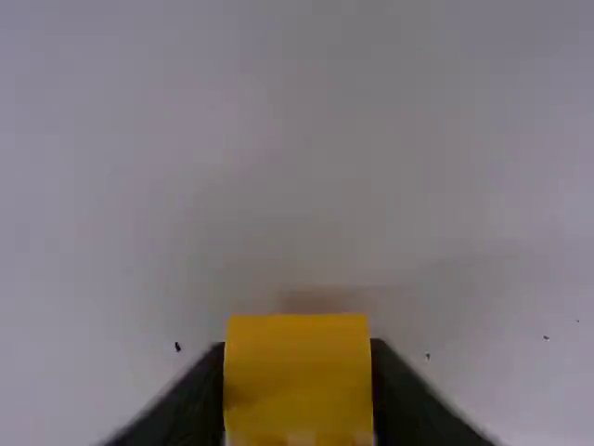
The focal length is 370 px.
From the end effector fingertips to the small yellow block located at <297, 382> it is 2.0 cm.
